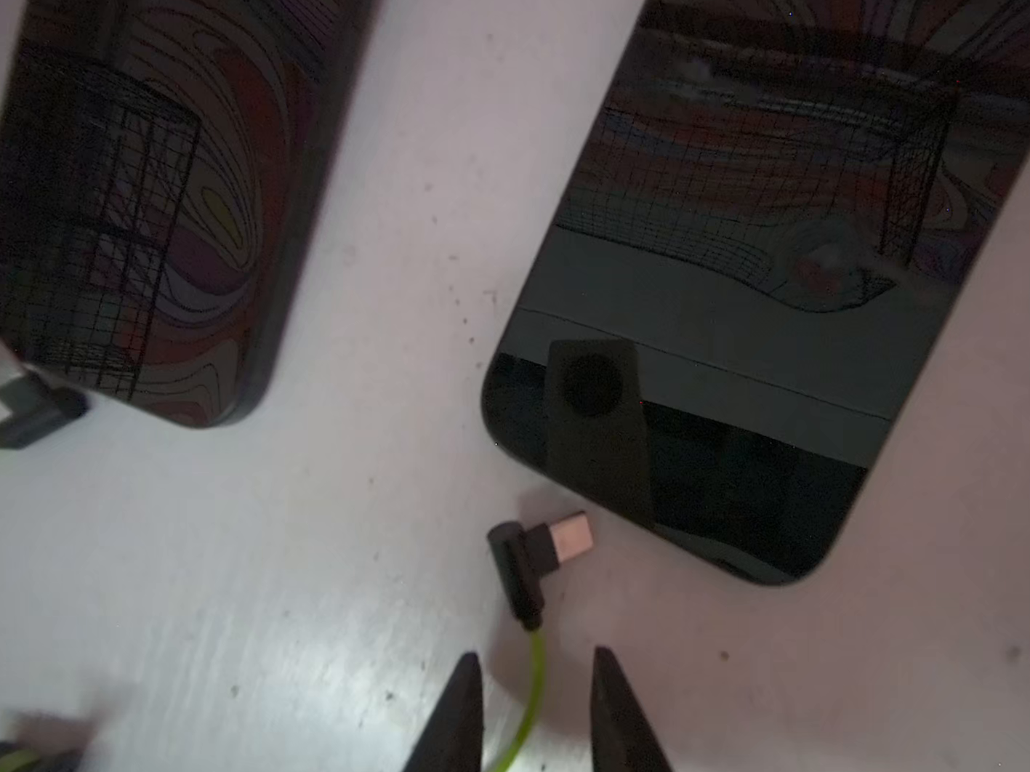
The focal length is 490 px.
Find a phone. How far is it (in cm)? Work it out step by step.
Pixel: (804, 156)
Edge pixels: (600, 110), (959, 287)
Apparent size = sqrt((959 - 600)**2 + (287 - 110)**2) = 400 px
Physical size ~ 7.4 cm
Distance from the camera = focal length * physical size / apparent size = 490 * 7.4 / 400 = 9.1 cm
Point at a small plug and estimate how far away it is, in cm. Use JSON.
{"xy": [528, 553], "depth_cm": 9.8}
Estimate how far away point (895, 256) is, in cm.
9.0
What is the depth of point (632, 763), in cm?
7.2
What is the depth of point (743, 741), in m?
0.10
